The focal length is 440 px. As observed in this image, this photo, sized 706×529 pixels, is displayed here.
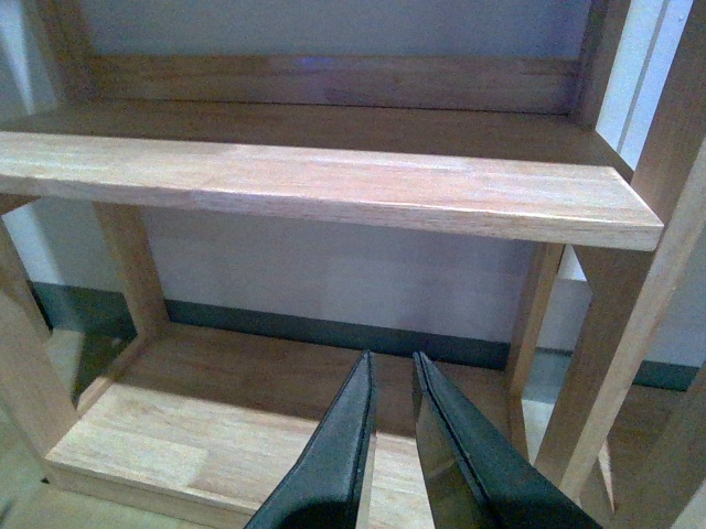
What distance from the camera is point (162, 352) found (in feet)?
2.502

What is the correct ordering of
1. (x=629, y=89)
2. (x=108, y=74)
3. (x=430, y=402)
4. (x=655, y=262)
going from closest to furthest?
(x=430, y=402) → (x=655, y=262) → (x=629, y=89) → (x=108, y=74)

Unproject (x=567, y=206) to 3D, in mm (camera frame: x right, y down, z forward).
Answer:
(132, -39, 270)

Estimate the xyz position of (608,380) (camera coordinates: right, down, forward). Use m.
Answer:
(0.184, 0.080, 0.314)

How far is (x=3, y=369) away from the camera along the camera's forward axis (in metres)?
0.517

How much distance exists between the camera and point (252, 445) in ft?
1.992

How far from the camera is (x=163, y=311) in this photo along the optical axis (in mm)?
817

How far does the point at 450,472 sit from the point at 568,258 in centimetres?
49.8

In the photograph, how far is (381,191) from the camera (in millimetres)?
296

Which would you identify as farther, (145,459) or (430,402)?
(145,459)

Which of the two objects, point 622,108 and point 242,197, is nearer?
point 242,197

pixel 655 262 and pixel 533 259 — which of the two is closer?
pixel 655 262

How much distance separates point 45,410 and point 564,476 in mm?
636

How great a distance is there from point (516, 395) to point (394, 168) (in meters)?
0.465

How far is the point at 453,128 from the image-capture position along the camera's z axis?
43.0cm

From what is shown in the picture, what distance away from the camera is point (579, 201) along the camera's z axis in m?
0.278

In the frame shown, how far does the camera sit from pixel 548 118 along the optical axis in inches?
18.16

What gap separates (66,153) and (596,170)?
1.466 feet

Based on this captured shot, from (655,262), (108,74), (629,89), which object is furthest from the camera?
(108,74)

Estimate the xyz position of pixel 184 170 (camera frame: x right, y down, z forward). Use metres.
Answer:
(-0.132, -0.078, 0.343)

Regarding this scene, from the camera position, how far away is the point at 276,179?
32.1 cm

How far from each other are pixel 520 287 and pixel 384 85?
333 millimetres

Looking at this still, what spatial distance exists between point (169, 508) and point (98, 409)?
19.6cm
